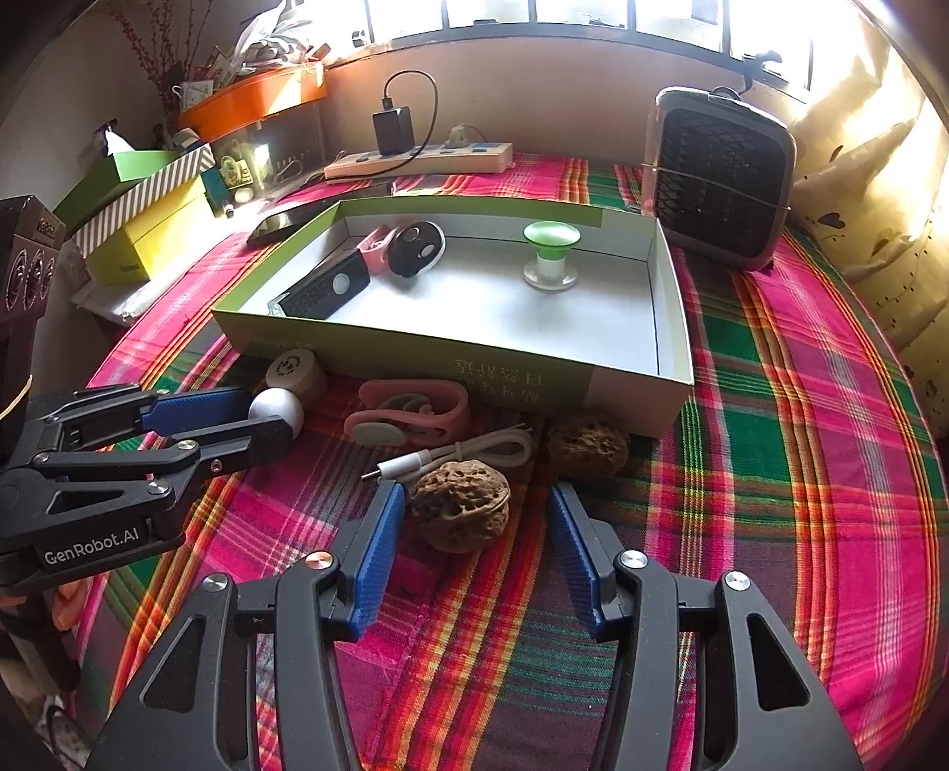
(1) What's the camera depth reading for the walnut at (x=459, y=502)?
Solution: 102 mm
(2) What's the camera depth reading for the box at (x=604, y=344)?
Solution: 171 mm
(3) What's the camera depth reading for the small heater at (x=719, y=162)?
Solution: 166 mm
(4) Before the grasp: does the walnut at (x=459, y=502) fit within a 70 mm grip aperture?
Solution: yes
